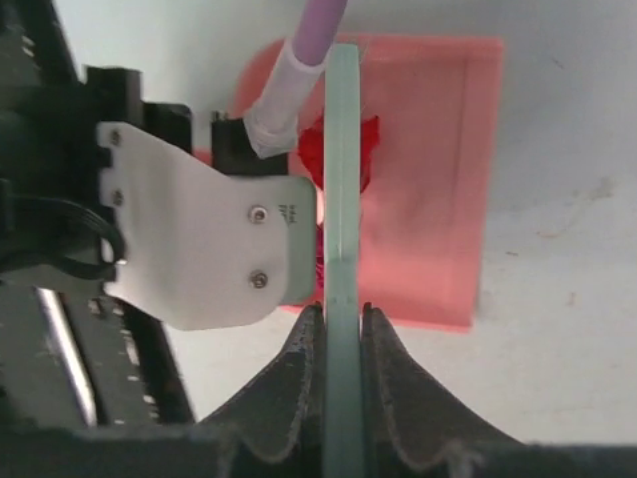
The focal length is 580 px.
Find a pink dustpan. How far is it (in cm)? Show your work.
Location: (432, 75)
Edge pixels: (413, 325), (420, 38)
Size in the image = √((420 − 413)² + (325 − 38)²) = 287 px
True size ≈ 14.8 cm
Distance from the camera = focal length × true size / size in the image = 580 × 14.8 / 287 = 29.9 cm
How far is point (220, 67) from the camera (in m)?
0.310
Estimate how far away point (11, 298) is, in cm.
38.9
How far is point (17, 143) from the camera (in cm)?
18.3
